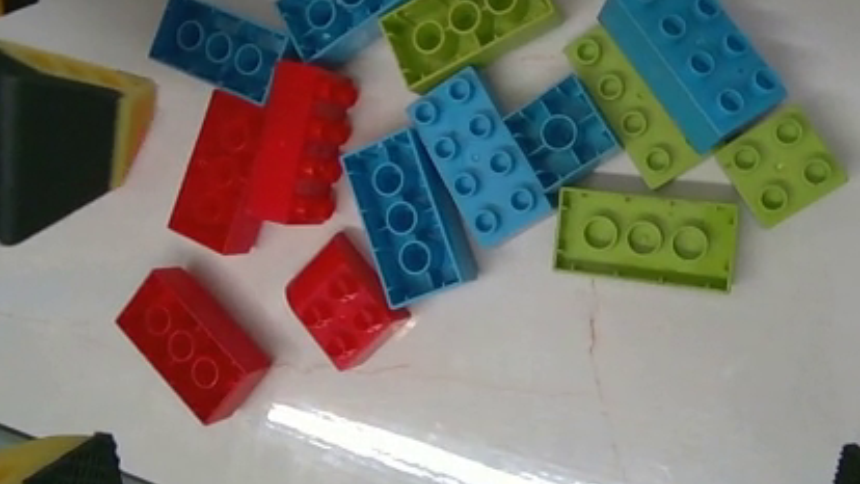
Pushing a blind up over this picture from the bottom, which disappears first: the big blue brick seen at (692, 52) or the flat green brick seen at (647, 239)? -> the flat green brick
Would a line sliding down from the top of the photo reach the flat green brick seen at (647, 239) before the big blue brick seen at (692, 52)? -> no
